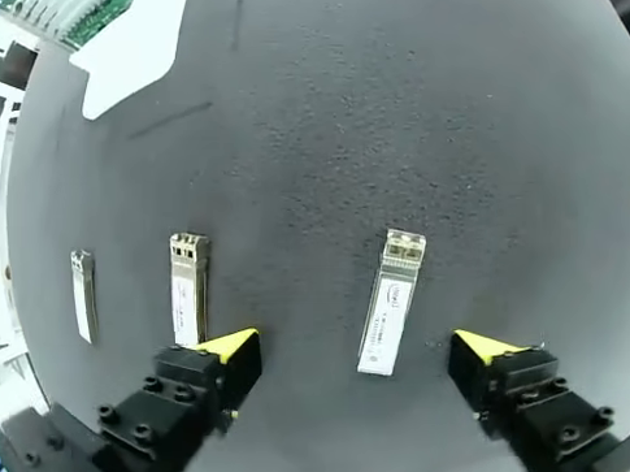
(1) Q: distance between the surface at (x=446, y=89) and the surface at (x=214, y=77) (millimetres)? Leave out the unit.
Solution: 107
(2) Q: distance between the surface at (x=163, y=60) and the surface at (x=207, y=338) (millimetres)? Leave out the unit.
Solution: 147
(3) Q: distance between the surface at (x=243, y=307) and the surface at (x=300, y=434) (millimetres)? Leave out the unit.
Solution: 71
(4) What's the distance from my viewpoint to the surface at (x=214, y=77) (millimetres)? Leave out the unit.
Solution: 110
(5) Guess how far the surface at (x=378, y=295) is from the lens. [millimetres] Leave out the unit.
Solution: 95
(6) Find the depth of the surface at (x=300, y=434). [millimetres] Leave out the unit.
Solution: 109
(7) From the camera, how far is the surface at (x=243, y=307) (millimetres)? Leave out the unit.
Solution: 110
